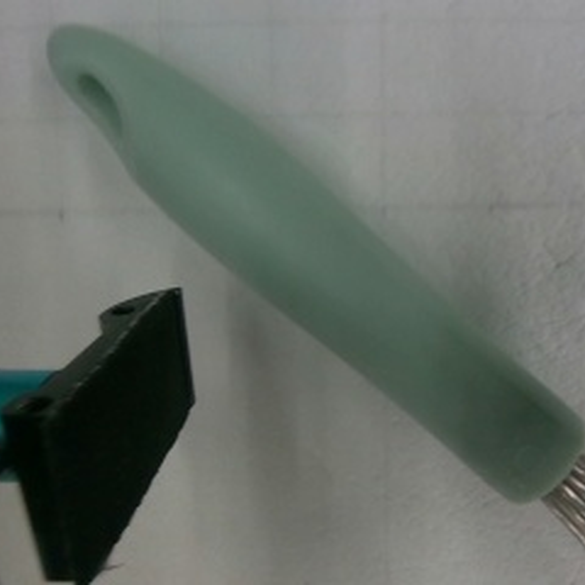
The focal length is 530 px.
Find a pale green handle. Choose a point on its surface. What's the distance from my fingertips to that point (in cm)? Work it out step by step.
Where the fingertips would meet: at (401, 322), depth ≈ 11.2 cm
Pale green handle: at (225, 181), depth ≈ 9.7 cm
Forward = object depth − fingertip depth = 9.7 − 11.2 = -1.5 cm
Right of the fingertips ≈ -3.3 cm
Down from the fingertips ≈ -2.7 cm
Straight-line distance = √(forward² + right² + down²) = √((-1.5)² + (-3.3)² + (-2.7)²) = 4.5 cm
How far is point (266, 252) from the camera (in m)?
0.104
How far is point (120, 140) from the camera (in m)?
0.107
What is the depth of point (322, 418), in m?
0.119
